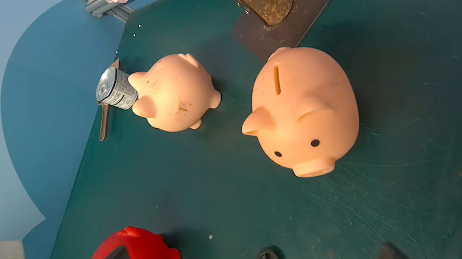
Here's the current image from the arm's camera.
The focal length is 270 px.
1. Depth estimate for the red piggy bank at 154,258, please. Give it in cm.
35.0 cm
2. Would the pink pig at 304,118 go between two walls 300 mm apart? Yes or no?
yes
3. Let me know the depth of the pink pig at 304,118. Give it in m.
0.225 m
